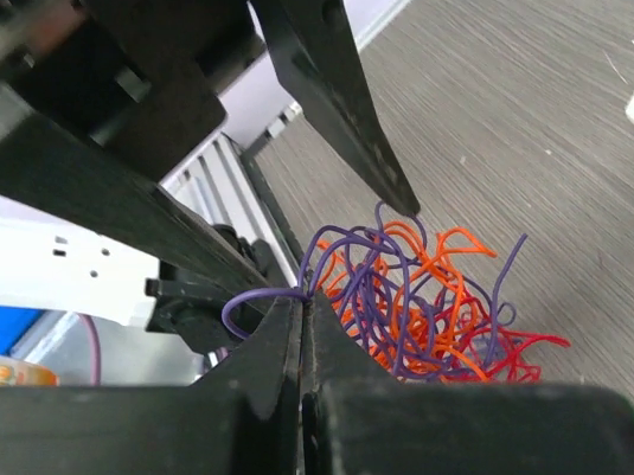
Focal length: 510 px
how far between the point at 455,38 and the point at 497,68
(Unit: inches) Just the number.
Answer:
2.6
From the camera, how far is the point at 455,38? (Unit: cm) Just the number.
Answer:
49.8
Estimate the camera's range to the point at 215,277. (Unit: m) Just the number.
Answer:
0.163
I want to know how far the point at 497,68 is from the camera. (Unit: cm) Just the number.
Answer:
45.4
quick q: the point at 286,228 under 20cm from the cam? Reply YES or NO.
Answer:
NO
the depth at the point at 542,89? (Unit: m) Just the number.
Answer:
0.417
